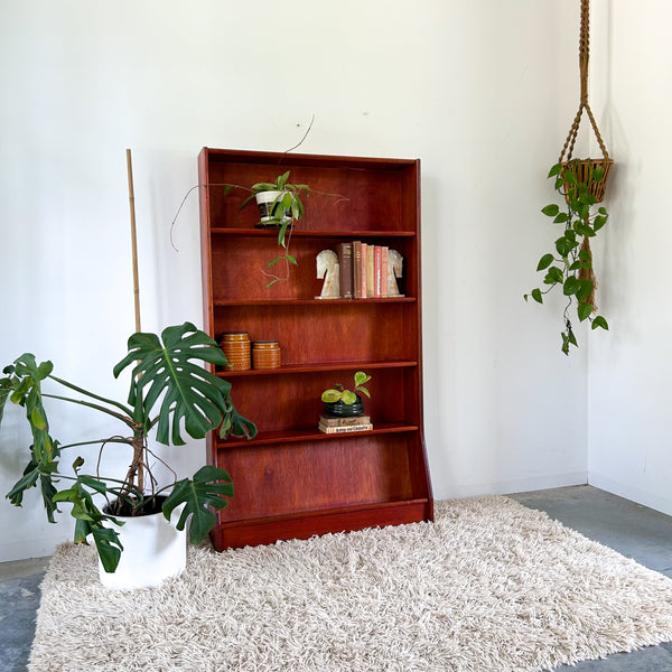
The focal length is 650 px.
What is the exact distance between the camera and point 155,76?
305cm

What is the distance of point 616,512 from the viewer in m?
3.38

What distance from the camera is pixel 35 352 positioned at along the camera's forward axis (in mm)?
2938

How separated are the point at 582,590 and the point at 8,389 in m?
2.34

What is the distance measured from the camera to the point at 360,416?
10.3ft

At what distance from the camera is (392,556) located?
9.09 feet

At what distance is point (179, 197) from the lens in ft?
10.2

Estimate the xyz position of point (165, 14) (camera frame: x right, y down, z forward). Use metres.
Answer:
(-0.80, -1.52, 3.05)

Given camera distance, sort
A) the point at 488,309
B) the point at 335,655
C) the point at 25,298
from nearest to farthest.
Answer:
the point at 335,655
the point at 25,298
the point at 488,309

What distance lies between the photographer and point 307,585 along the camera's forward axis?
8.17 feet

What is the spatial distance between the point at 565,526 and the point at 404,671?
4.98 ft

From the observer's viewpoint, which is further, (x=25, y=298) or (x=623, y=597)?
(x=25, y=298)

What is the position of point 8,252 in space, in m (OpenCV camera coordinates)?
(-1.45, -0.37, 2.88)

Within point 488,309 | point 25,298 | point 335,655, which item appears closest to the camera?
point 335,655

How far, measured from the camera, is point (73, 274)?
2971mm

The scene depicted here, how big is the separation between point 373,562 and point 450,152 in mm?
2178

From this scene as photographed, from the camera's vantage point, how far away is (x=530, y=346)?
3750 mm

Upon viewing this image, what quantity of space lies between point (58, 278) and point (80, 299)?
0.13 meters

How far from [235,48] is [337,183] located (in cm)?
81

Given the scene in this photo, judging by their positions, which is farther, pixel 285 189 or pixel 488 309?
pixel 488 309

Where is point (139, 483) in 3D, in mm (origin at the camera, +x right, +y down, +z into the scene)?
(-804, 602, 2648)

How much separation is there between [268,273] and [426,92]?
133cm

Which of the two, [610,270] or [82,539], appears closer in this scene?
[82,539]
